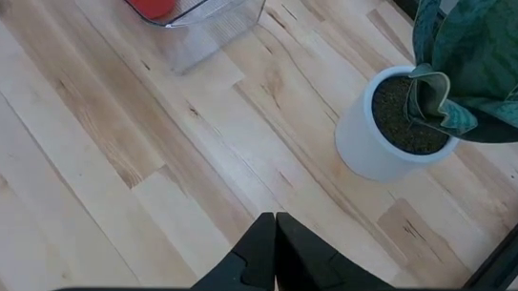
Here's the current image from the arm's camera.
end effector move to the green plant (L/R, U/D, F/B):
right: 13.5 centimetres / up: 4.6 centimetres / forward: 10.6 centimetres
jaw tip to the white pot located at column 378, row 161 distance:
21.9 centimetres
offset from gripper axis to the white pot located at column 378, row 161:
right: 11.3 centimetres / down: 3.7 centimetres
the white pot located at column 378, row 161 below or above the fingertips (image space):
above
